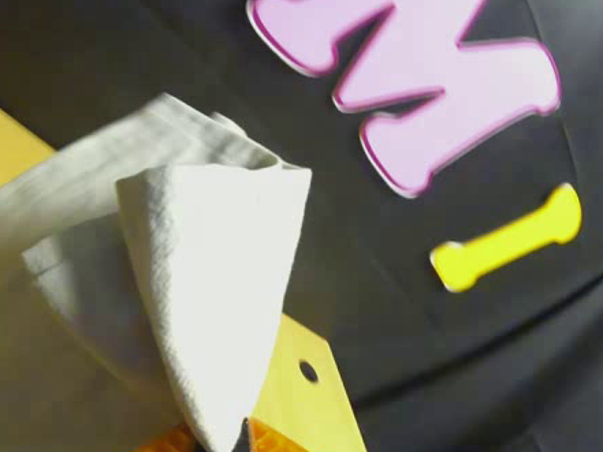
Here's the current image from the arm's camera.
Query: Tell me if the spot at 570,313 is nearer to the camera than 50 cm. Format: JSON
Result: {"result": false}
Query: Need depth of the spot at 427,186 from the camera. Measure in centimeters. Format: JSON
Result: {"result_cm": 61.9}
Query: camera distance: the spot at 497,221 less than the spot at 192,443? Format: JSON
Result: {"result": false}
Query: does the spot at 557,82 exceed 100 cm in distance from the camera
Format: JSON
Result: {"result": false}
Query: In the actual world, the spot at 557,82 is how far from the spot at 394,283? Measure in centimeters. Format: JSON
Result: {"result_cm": 46.3}
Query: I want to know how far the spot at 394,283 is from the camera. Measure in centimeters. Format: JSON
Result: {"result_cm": 74.7}
